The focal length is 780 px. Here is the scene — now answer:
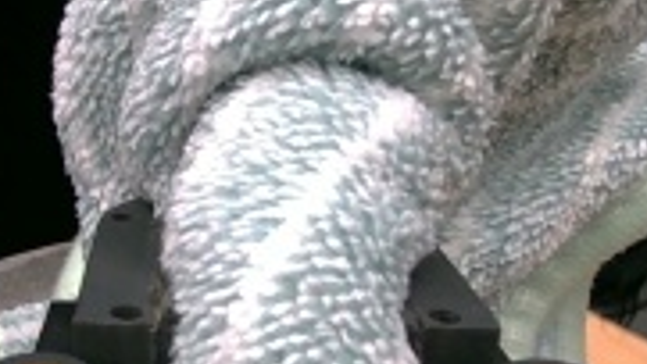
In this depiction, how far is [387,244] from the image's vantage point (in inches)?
3.32

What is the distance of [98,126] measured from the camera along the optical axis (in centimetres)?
10.4

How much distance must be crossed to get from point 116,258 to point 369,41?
0.037 meters

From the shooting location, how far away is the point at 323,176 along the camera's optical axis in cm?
8.4

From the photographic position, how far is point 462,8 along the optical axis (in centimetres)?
9.3

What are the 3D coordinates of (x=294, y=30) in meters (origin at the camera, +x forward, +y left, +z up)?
(0.088, 0.004, 0.017)

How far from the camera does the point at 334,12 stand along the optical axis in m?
0.087

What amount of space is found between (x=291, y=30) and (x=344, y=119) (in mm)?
11

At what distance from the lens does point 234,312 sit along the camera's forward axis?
0.248 feet

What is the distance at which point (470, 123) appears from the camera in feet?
0.311

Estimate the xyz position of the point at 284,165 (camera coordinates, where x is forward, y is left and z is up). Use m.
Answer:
(0.084, 0.004, 0.002)

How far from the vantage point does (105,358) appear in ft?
0.238

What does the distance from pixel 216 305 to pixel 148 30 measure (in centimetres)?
3.7

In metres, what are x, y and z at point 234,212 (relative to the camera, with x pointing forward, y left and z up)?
(0.082, 0.010, -0.003)

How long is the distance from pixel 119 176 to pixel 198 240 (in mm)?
28

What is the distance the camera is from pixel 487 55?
0.096 m
